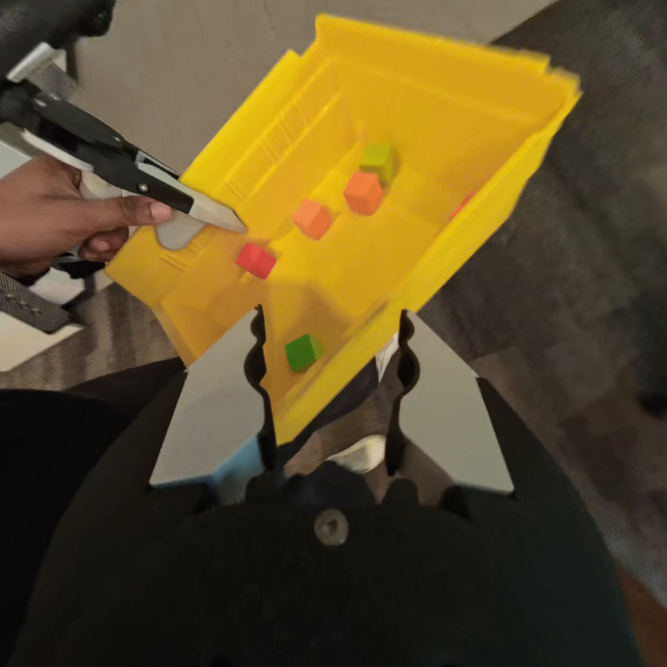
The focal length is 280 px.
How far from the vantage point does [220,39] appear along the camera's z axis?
1798 millimetres

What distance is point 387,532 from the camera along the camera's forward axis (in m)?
0.049

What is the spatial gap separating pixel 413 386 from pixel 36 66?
0.281 metres

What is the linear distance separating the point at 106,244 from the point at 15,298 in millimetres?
71

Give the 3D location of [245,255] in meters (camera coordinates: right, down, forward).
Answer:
(-0.093, -0.083, 0.297)

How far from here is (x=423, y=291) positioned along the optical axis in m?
0.202

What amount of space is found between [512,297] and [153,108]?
8.276 ft

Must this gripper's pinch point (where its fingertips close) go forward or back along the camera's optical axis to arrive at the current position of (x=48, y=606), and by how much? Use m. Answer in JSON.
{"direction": "back", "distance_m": 0.109}

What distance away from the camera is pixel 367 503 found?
63.7 cm

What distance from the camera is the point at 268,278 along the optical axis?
0.311 metres

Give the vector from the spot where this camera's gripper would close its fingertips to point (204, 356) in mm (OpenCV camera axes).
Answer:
(-45, 23, -56)

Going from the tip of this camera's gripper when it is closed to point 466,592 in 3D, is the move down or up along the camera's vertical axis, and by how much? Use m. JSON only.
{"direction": "down", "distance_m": 0.054}

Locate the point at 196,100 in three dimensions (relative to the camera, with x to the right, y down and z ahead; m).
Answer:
(-0.874, -1.485, 1.784)

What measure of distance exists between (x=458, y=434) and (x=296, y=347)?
19.4 cm

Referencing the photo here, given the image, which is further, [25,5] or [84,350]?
[84,350]

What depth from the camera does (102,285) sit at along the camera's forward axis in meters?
1.808

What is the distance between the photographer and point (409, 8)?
4.400 feet

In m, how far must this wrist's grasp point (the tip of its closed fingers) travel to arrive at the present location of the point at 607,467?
1.130

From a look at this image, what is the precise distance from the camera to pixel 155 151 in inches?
71.89

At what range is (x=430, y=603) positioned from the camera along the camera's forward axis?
4.1cm

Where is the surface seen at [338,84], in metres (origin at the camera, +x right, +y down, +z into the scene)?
(0.005, -0.232, 0.260)

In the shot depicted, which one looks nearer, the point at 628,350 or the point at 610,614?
the point at 610,614

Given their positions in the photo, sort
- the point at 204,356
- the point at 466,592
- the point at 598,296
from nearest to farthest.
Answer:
the point at 466,592 < the point at 204,356 < the point at 598,296

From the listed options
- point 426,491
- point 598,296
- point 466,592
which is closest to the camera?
point 466,592

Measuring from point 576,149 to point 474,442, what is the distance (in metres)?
1.430

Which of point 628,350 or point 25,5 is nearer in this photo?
point 25,5

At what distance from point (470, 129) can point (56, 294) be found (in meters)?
2.318
